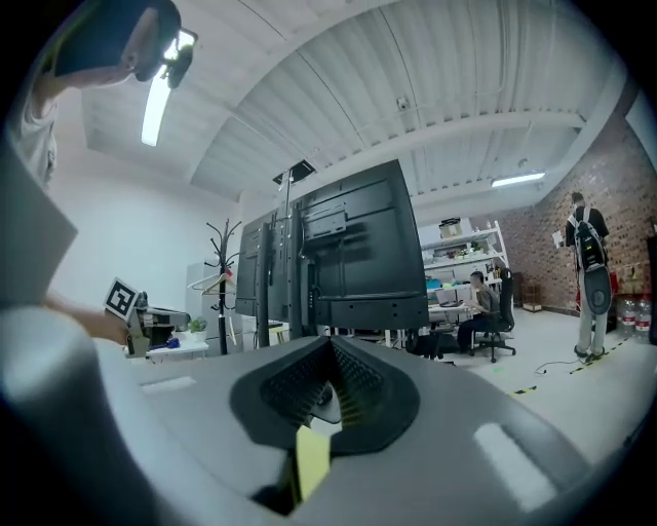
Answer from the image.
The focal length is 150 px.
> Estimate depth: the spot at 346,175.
Somewhere near 2.06 m.
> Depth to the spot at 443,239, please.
Roughly 2.37 m.
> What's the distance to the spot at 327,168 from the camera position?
Roughly 2.10 m.
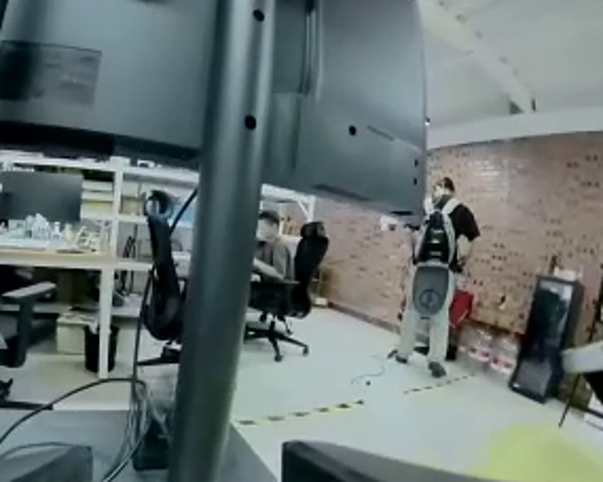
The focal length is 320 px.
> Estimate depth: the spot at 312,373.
Somewhere near 2.34 m.
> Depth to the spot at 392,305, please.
Roughly 4.29 m.
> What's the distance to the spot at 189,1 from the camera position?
Roughly 0.29 m.
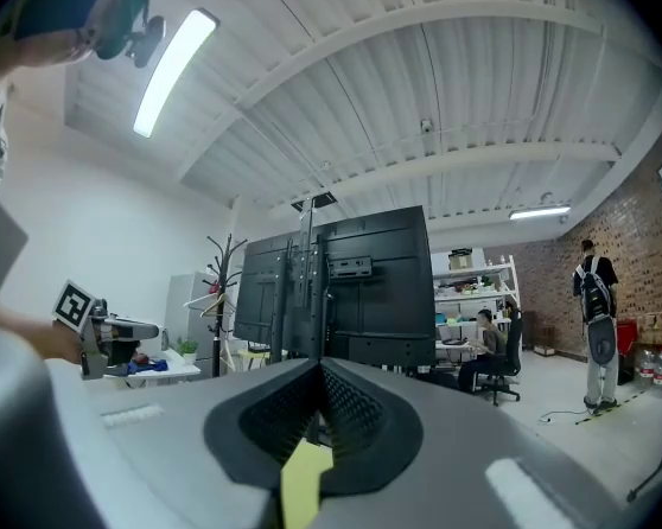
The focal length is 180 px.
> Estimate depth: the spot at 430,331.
Somewhere near 0.62 m.
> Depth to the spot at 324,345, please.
Roughly 0.74 m.
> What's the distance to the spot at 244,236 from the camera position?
Roughly 2.49 m.
